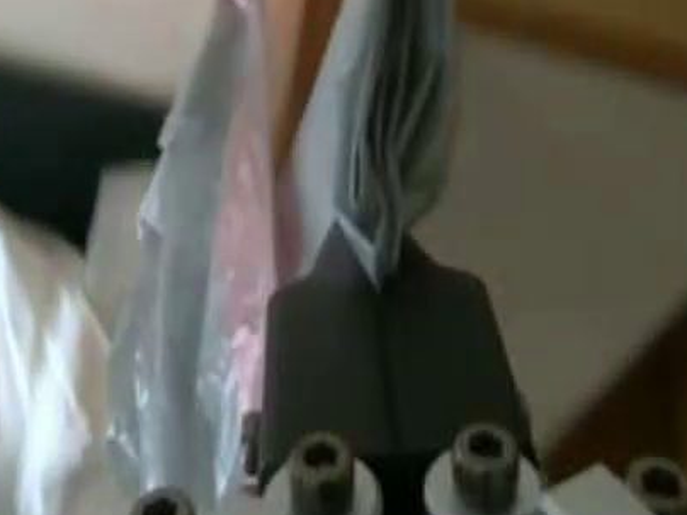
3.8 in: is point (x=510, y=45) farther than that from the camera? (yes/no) yes
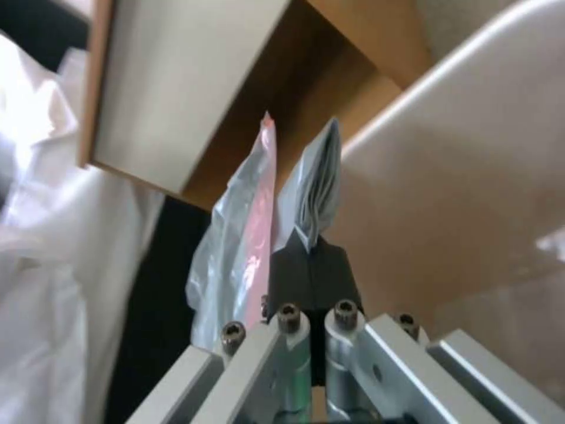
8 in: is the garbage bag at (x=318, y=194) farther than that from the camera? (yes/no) no
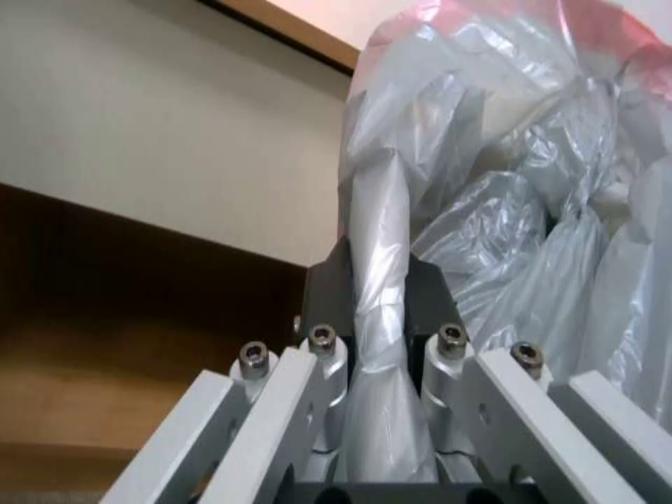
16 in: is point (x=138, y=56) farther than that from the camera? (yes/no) no
